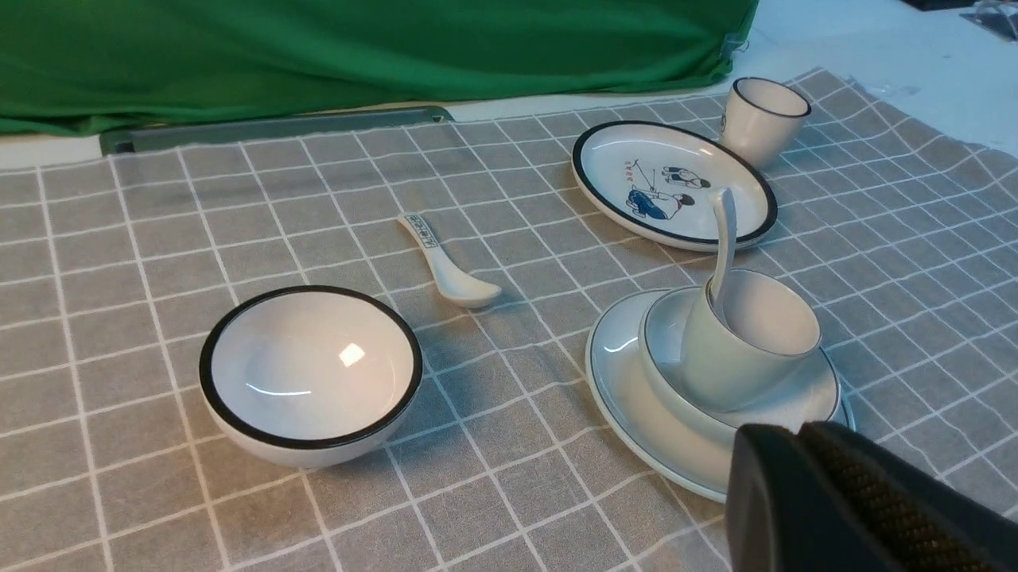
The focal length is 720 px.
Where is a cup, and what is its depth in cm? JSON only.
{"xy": [768, 110], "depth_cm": 71.8}
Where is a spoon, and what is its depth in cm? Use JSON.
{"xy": [464, 291], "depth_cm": 50.2}
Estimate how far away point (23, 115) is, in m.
0.54
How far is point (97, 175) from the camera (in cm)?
52.5
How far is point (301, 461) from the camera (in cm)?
34.9
